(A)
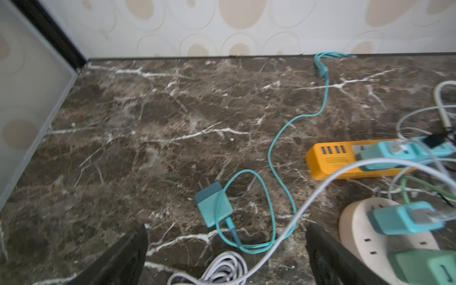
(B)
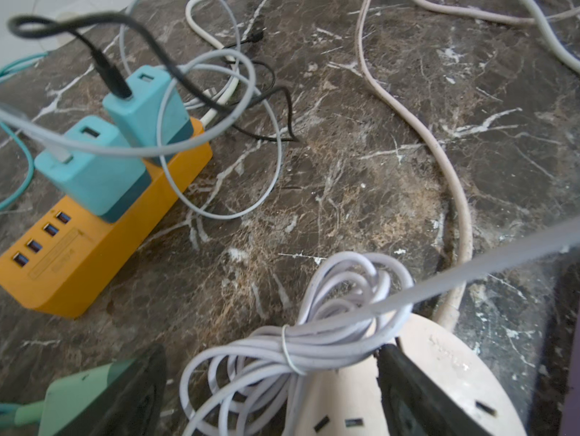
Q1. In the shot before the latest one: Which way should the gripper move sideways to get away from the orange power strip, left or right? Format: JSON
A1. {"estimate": "left"}

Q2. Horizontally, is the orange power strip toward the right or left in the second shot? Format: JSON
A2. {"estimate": "left"}

